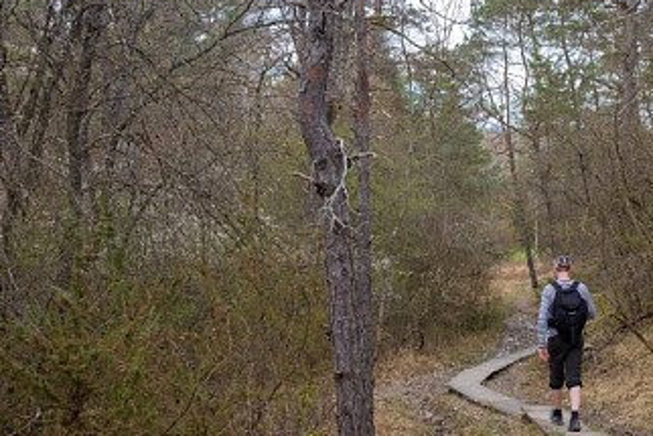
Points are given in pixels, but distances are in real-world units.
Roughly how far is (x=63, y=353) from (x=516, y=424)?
652 cm

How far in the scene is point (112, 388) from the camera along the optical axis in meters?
6.10

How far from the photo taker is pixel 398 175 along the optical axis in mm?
20381

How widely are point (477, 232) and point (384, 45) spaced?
31.2ft

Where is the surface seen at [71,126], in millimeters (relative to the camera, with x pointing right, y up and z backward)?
(-2205, 795, -8550)

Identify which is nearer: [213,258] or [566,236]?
[213,258]

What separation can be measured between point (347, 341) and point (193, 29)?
3.99m

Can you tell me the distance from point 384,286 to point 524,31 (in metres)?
14.4

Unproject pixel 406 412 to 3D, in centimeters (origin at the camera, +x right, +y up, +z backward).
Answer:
(115, -279, -1315)

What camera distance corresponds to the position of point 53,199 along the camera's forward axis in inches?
268

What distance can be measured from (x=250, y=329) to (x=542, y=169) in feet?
49.3

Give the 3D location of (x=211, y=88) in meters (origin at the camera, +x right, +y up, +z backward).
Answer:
(-0.98, 1.13, -8.36)

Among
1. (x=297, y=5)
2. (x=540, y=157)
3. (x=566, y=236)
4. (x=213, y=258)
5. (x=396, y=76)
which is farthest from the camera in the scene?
(x=540, y=157)

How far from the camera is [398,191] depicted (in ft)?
64.7

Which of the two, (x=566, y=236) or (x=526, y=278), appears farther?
(x=526, y=278)

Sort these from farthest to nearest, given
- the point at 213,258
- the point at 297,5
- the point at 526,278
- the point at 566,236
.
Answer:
the point at 526,278 → the point at 566,236 → the point at 213,258 → the point at 297,5

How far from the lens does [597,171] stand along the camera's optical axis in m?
14.8

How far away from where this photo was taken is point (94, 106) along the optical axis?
8094mm

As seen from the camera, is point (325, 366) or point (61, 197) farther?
point (325, 366)

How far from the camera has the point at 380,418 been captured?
12005 millimetres

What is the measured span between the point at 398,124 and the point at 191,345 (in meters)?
13.1

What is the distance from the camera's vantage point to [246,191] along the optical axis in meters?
8.03

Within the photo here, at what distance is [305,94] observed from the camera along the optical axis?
229 inches
